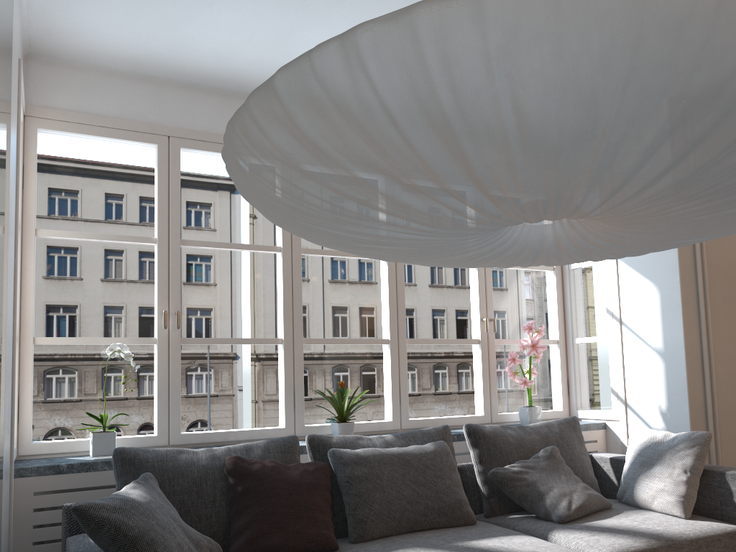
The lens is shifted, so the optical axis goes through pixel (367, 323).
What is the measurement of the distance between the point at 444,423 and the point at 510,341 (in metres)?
0.78

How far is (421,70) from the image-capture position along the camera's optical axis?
0.88 metres

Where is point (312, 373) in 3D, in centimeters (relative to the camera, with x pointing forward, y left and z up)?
(5369, 471, -419)

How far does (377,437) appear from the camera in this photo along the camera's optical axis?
3.22m

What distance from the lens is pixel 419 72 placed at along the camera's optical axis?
2.91 ft

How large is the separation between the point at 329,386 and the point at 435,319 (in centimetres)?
1054

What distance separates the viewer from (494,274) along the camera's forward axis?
2087 inches

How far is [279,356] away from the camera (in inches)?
1446

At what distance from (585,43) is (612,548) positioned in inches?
92.7

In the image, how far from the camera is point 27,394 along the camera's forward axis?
9.89ft

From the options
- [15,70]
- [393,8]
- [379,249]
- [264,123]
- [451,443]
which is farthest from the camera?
[451,443]

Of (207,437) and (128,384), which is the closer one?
(207,437)

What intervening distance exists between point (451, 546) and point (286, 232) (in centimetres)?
197

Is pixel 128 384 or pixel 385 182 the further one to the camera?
pixel 128 384

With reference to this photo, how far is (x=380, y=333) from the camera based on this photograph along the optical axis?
176ft

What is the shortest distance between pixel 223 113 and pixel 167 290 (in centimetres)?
106

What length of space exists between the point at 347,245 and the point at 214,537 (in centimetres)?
160

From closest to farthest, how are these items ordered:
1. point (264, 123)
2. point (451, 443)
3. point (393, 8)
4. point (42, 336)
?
point (264, 123)
point (393, 8)
point (451, 443)
point (42, 336)

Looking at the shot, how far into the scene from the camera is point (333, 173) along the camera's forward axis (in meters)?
1.13

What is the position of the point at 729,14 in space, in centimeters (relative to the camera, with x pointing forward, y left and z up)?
(79, -45, 38)

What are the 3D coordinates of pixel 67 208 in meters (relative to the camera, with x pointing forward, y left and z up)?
(55.52, 26.21, 10.11)

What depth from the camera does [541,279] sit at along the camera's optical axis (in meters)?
58.1

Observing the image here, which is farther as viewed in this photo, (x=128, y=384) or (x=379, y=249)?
(x=128, y=384)
